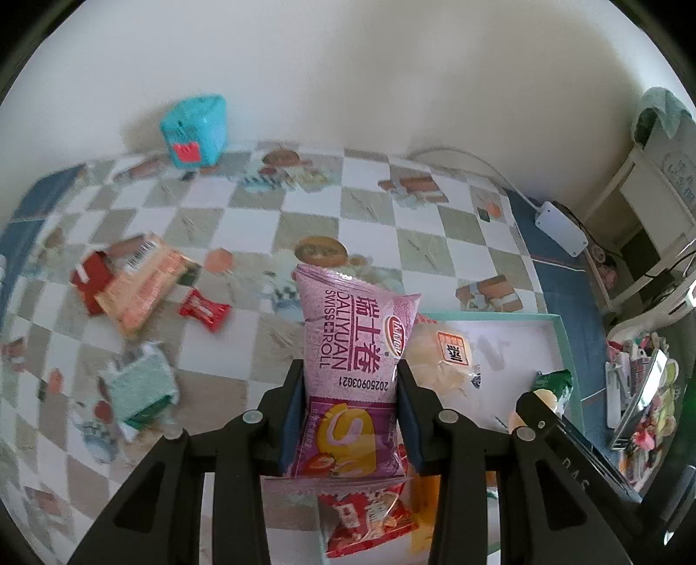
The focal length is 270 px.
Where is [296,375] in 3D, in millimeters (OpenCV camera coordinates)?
(-20, 30, 101)

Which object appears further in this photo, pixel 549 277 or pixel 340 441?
pixel 549 277

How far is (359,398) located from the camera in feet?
0.31

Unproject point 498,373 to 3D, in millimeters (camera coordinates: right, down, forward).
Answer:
(153, 76, 231)

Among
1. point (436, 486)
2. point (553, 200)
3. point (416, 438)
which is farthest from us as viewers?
point (553, 200)

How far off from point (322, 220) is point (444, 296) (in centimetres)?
15.3

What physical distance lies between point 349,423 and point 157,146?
49.2 centimetres

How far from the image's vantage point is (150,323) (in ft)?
0.64

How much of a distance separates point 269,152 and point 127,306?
0.28m

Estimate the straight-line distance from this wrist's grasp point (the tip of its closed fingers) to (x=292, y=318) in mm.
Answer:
107

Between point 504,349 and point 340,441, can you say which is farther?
point 504,349

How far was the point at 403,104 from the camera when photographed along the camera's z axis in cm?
29.5

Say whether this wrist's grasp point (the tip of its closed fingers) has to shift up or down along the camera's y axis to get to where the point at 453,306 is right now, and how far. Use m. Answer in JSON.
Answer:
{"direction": "up", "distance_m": 0.027}

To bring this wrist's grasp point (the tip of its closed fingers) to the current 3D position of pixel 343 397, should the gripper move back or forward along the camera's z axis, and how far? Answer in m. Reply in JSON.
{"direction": "back", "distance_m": 0.036}

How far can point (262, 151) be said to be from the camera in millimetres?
328

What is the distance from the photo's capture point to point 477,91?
26.0 cm

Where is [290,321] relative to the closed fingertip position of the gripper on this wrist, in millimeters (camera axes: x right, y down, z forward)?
(-48, -15, 93)

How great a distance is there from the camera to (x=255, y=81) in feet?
0.84

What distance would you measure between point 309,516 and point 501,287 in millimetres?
309

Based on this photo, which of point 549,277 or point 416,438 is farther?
point 549,277

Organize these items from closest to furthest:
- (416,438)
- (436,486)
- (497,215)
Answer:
(416,438) < (436,486) < (497,215)

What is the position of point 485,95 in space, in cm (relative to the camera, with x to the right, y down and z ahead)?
(20.0, -29.4, 26.3)

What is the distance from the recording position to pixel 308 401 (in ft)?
0.32

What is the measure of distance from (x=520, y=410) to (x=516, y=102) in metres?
0.41

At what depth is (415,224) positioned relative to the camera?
30.6 cm

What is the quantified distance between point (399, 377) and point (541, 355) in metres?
0.26

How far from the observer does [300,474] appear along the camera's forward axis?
0.08m
